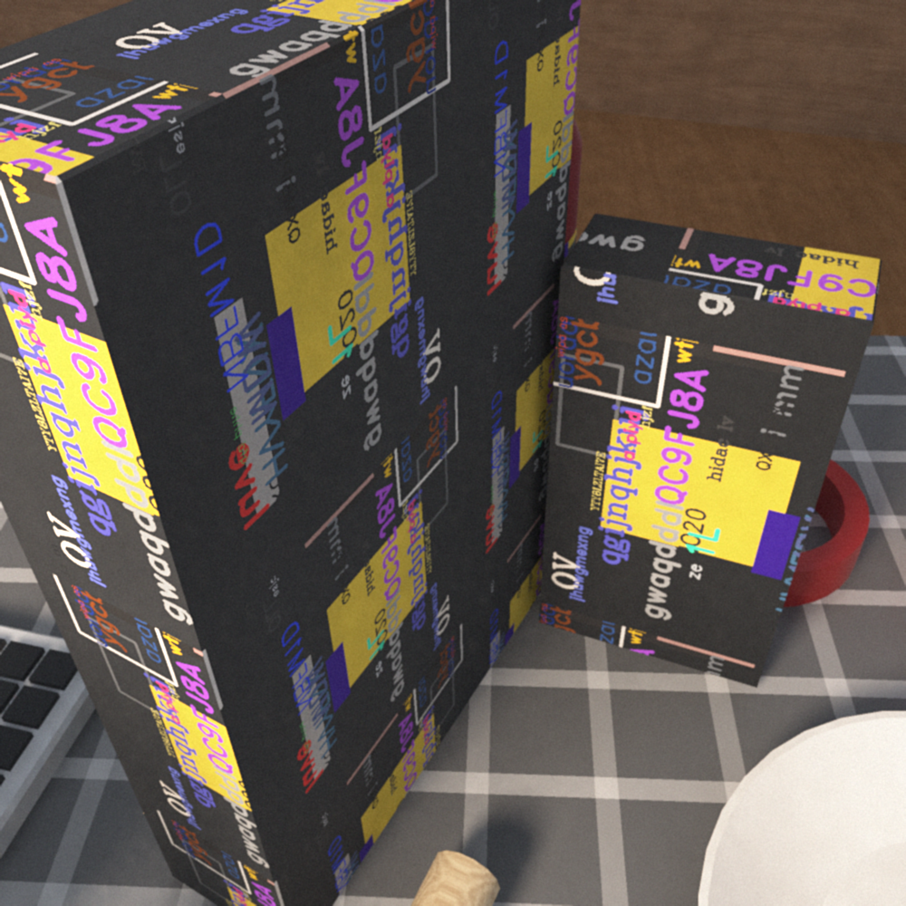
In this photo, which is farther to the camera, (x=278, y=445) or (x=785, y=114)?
(x=785, y=114)

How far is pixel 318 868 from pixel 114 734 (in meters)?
0.08

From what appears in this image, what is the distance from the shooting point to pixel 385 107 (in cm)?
20.7

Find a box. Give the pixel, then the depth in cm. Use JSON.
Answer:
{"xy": [693, 434], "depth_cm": 33.3}

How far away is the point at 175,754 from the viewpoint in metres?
0.26

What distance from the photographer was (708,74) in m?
2.75

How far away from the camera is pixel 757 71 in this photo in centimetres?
269.7

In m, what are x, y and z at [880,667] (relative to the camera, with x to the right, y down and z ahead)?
(0.185, 0.093, 0.410)

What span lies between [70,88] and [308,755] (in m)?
0.19

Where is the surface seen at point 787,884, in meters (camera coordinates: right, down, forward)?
(0.117, 0.151, 0.330)

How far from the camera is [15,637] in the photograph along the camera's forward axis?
414 millimetres

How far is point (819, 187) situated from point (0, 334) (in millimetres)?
2635

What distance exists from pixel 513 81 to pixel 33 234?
0.15 meters

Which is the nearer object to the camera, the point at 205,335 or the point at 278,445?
the point at 205,335

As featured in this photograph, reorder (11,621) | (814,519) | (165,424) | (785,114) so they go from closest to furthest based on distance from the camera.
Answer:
(165,424) < (11,621) < (814,519) < (785,114)

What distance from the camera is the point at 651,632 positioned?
0.41m

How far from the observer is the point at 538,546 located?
41.8cm

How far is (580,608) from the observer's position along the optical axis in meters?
0.41
